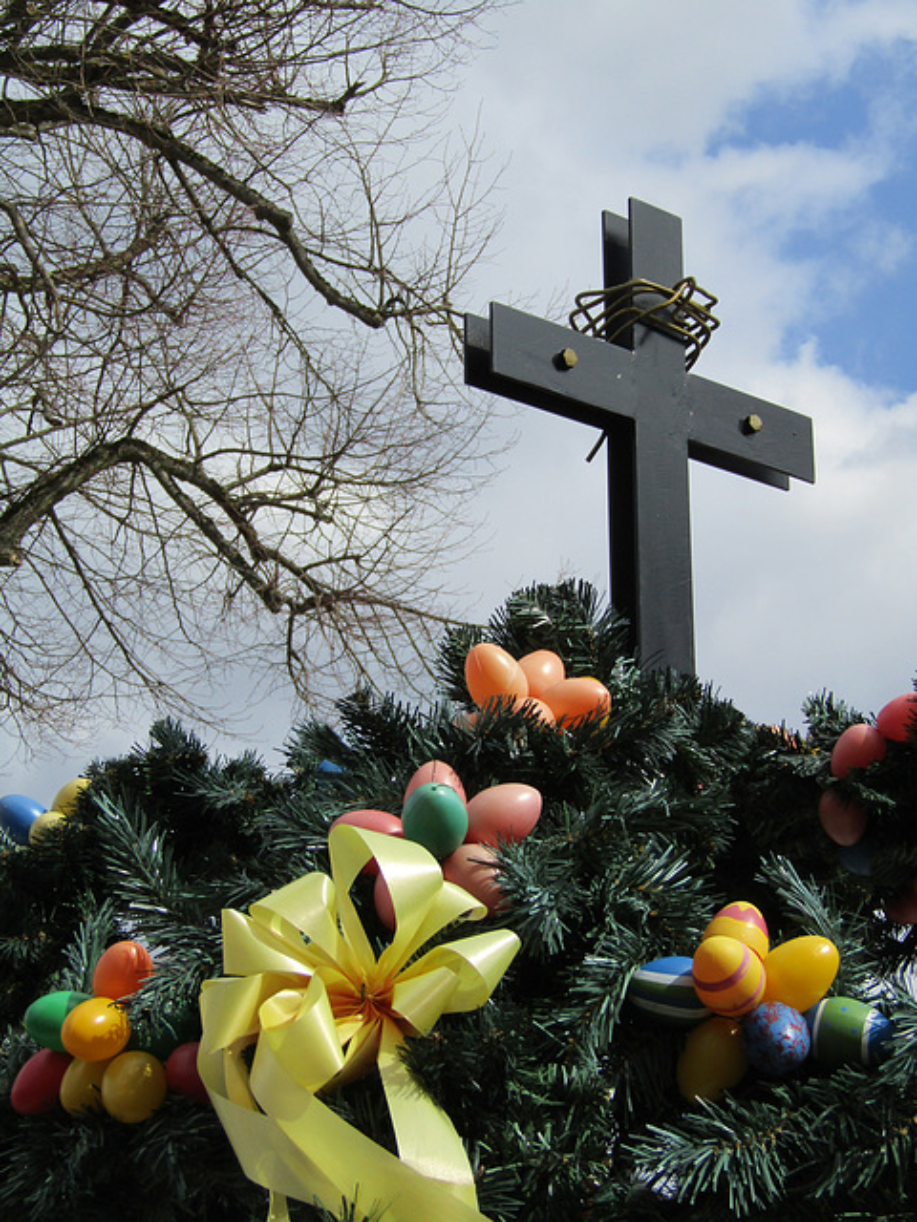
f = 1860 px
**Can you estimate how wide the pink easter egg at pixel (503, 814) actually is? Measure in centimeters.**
4.0

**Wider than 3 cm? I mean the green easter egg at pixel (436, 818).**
Yep.

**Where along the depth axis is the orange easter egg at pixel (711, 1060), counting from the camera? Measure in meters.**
1.159

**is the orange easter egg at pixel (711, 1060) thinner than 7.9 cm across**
Yep.

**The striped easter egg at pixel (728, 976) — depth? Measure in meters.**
1.129

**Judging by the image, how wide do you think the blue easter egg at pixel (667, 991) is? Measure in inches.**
1.6

